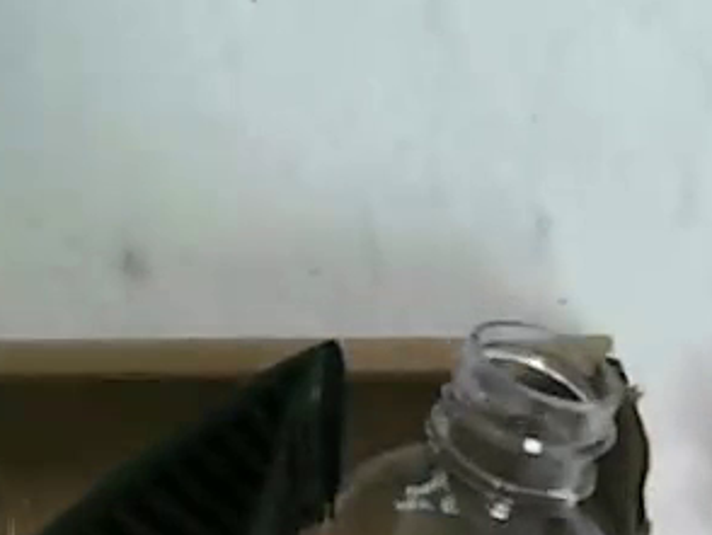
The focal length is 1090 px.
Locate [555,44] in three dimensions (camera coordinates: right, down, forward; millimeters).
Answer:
(37, -41, 199)

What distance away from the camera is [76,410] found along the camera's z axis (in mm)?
199

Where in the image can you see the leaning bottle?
[502,533]

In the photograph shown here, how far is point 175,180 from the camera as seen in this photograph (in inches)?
8.25

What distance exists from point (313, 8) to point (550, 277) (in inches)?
2.71

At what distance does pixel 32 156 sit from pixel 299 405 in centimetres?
11.1

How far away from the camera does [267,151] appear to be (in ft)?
0.678

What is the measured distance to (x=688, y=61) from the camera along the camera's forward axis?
0.633ft

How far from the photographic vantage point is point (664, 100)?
19.3cm

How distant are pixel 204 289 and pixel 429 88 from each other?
0.184ft

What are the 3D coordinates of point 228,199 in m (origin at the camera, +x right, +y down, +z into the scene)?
(-0.024, -0.013, 0.207)

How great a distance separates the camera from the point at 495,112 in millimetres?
199

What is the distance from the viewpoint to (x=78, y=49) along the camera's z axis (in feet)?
0.715

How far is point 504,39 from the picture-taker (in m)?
0.201
